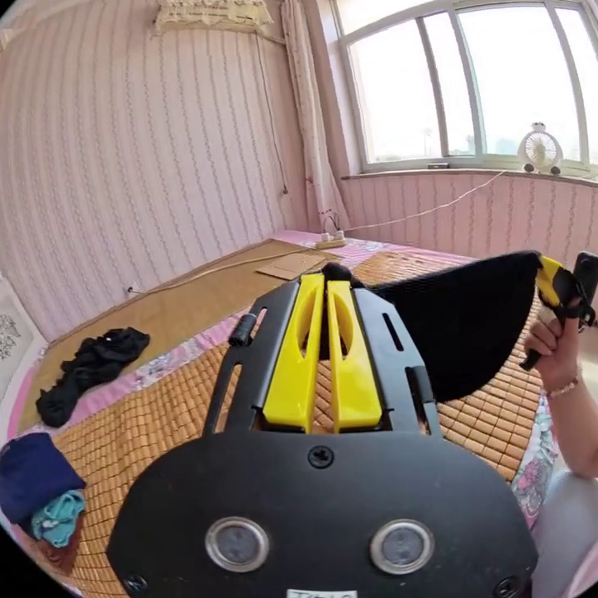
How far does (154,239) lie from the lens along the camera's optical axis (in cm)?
144.5

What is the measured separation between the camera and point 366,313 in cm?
9.4

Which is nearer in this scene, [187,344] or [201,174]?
[187,344]

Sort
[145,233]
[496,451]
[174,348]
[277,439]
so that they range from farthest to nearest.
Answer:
1. [145,233]
2. [174,348]
3. [496,451]
4. [277,439]

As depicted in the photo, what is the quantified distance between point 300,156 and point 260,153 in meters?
0.385

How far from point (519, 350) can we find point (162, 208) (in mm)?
1957

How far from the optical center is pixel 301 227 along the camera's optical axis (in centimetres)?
208.4

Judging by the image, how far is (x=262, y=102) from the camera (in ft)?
4.888

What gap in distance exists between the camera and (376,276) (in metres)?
0.929

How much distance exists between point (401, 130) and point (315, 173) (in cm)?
78.3

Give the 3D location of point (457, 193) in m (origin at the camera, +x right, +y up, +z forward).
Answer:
(0.981, 0.648, 1.143)

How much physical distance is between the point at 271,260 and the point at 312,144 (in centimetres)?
109.0

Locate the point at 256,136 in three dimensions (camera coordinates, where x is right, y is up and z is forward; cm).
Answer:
(-38.0, 127.9, 158.3)

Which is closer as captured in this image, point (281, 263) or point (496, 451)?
point (496, 451)

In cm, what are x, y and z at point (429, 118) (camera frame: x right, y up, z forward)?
(88.5, 125.3, 114.3)

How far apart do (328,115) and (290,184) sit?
691 mm

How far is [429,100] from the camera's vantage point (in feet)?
3.493

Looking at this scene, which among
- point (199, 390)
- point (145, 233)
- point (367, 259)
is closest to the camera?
point (199, 390)

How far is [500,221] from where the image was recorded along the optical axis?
3.281ft

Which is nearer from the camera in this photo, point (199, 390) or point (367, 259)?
point (199, 390)

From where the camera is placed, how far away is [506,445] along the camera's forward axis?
0.888 feet

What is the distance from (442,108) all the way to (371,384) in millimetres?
1860

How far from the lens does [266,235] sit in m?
1.923
